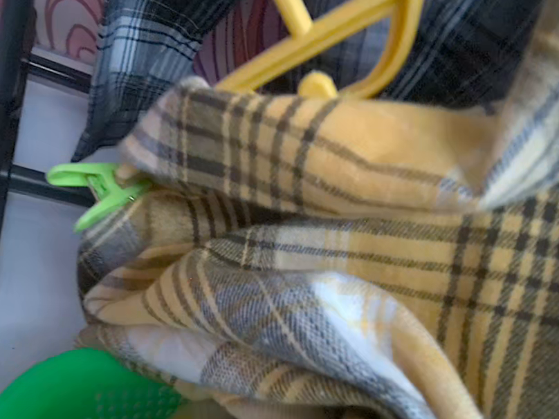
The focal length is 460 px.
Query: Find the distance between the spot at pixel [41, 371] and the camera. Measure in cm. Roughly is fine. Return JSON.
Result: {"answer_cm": 19}
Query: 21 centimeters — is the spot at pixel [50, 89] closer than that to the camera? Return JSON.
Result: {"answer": false}
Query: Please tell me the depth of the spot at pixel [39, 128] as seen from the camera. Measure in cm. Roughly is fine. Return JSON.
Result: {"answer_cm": 43}
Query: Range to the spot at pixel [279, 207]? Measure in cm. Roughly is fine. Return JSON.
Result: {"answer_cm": 14}
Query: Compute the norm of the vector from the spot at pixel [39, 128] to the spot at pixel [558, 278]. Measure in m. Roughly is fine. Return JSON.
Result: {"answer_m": 0.43}
